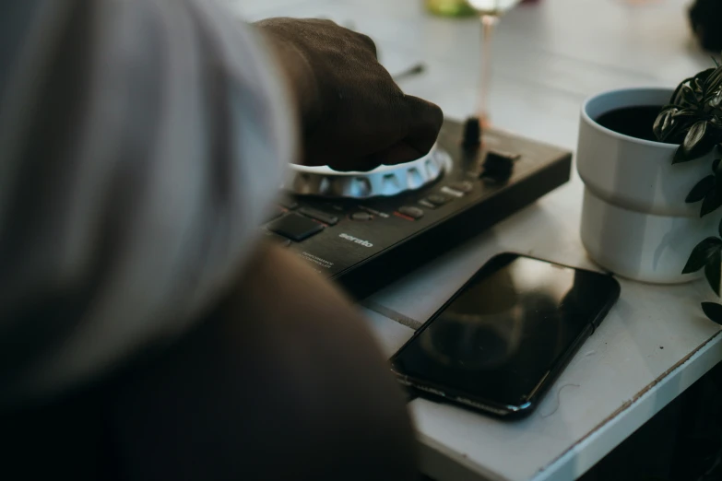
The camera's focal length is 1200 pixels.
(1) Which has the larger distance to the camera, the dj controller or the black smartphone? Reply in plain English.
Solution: The dj controller sits farther back.
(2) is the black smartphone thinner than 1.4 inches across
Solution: No
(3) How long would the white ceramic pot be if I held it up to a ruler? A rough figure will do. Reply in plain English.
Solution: It's 5 inches long.
